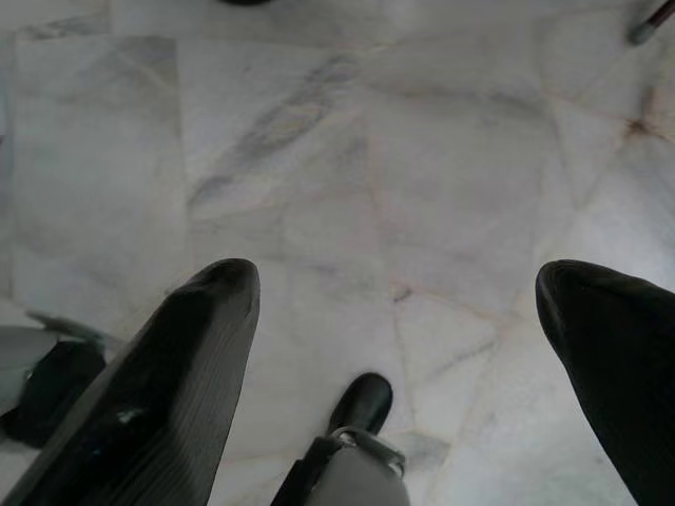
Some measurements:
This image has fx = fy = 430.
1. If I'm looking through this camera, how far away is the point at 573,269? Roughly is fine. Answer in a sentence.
Measured from the camera, the point at 573,269 is 9 cm away.
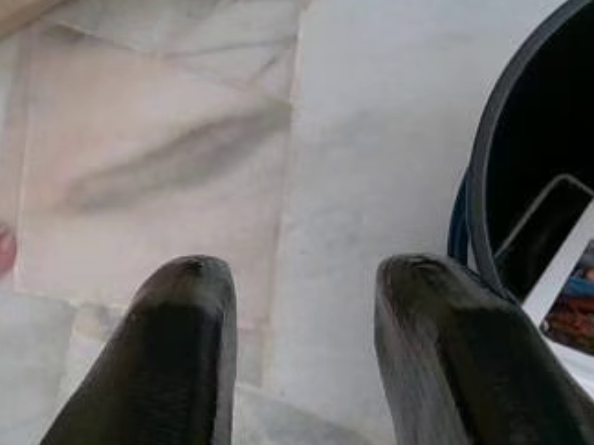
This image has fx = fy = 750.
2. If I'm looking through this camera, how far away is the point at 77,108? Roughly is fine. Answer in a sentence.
Measured from the camera, the point at 77,108 is 79 cm away.
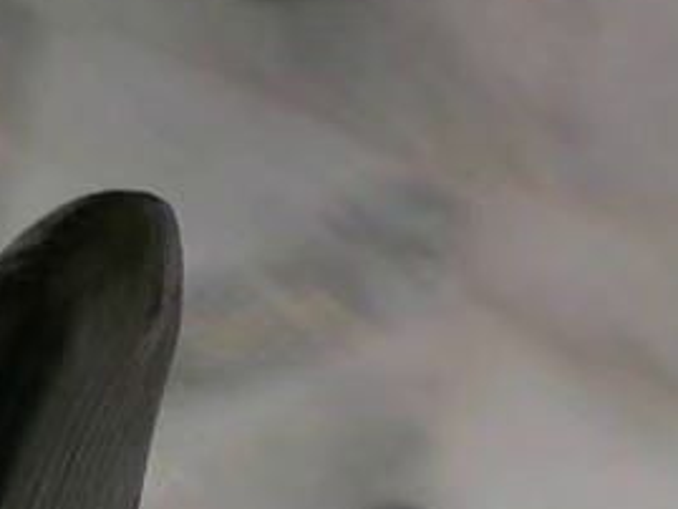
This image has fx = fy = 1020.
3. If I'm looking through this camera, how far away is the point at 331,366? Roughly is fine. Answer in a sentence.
Measured from the camera, the point at 331,366 is 70 cm away.
